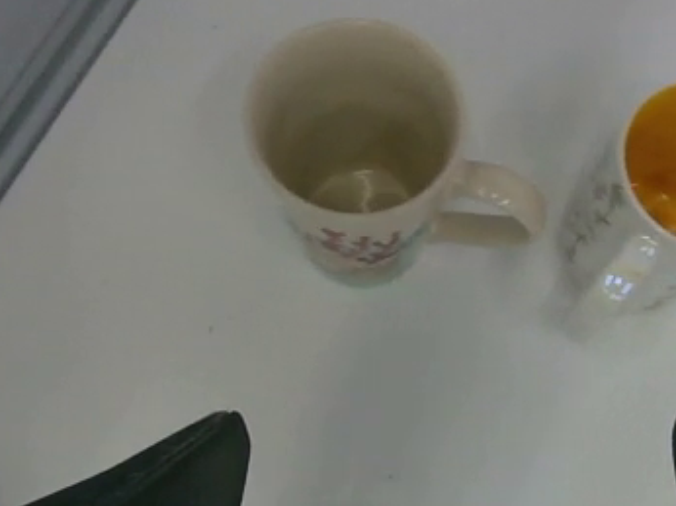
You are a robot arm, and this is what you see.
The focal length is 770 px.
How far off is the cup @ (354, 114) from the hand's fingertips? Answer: Something like 27.6 centimeters.
